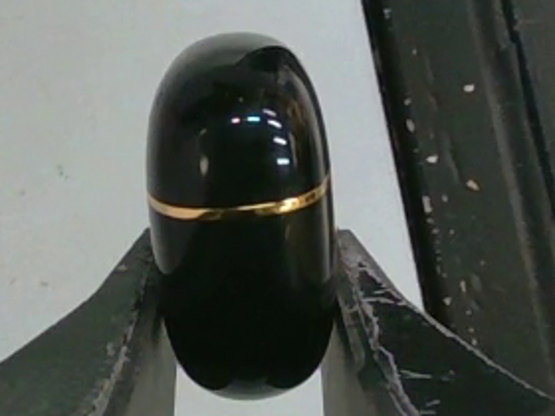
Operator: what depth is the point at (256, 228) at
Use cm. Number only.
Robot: 9.7
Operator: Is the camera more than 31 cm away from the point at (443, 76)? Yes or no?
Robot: yes
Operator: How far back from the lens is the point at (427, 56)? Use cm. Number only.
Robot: 39.2
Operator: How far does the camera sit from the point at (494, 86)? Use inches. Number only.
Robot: 15.5
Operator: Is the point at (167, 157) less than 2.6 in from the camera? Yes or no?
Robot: no
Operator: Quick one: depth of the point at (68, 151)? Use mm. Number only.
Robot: 369
